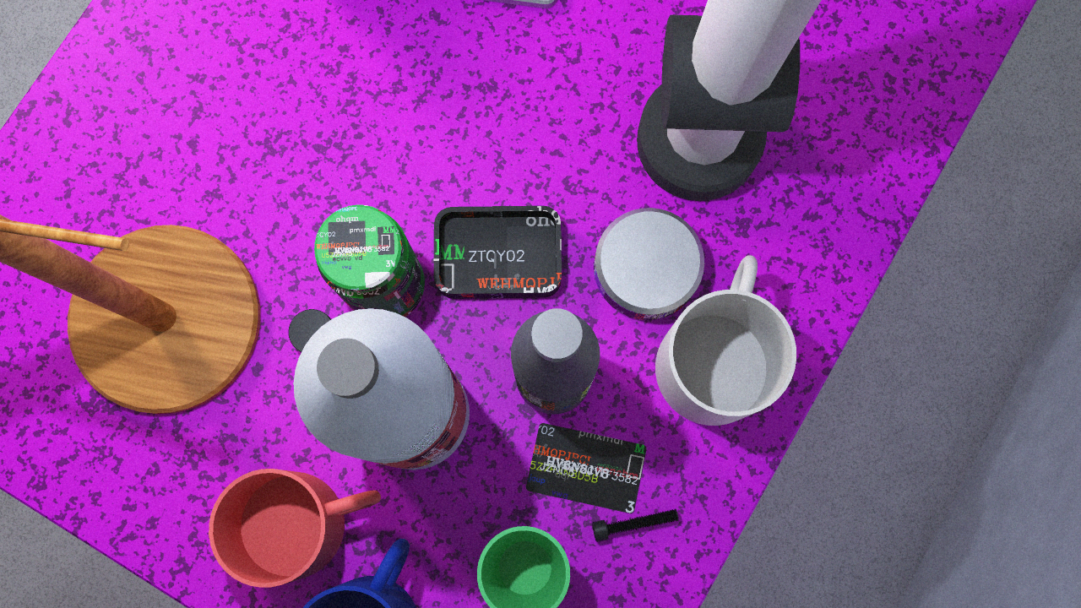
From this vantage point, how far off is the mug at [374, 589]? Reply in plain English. The mug at [374, 589] lies at roughly 780 millimeters from the camera.
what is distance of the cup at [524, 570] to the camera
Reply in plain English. The cup at [524, 570] has a depth from the camera of 866 millimeters.
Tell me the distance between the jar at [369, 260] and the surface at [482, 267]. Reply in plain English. The distance from the jar at [369, 260] to the surface at [482, 267] is 153 millimeters.
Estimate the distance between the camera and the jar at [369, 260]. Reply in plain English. Looking through the camera, the jar at [369, 260] is about 773 millimeters away.
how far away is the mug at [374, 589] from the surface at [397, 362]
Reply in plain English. The segment joining the surface at [397, 362] and the mug at [374, 589] has a length of 229 millimeters.
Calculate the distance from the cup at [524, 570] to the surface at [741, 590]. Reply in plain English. From the cup at [524, 570] to the surface at [741, 590] it is 745 millimeters.
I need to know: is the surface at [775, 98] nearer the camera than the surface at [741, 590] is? yes
